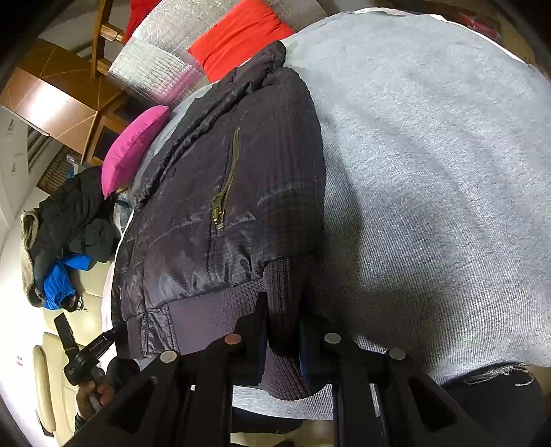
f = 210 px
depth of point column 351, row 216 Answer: The depth is 109 mm.
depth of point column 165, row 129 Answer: About 590 mm.
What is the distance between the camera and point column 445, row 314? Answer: 62 mm or so.
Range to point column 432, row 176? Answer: Depth: 85 mm.
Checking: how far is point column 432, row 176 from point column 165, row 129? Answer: approx 778 mm
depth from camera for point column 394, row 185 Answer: It's about 97 mm away.
